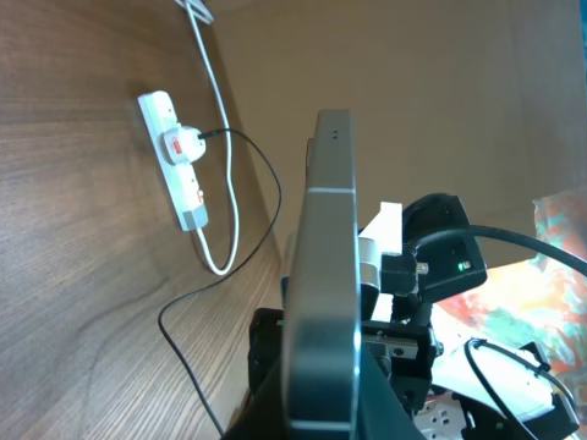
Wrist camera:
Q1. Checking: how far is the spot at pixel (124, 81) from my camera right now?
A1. About 0.540 m

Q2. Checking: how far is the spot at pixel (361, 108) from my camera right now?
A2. About 0.897 m

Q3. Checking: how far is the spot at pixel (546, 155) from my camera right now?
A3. About 0.855 m

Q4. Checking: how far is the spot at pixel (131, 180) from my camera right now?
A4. About 0.513 m

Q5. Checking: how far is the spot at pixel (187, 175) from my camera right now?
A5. About 0.603 m

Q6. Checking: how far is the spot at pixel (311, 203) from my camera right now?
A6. About 0.080 m

